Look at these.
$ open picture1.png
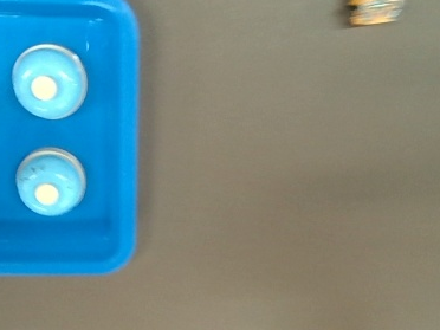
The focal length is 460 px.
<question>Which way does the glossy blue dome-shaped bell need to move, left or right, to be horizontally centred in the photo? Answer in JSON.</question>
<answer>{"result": "right"}</answer>
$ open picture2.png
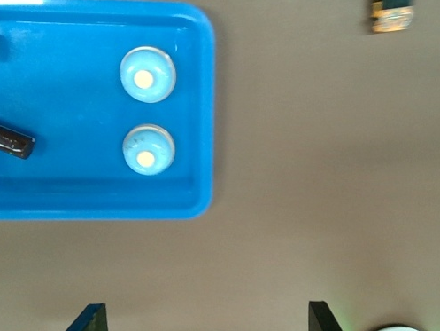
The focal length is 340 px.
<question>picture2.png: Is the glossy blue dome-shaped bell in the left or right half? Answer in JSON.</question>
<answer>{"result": "left"}</answer>
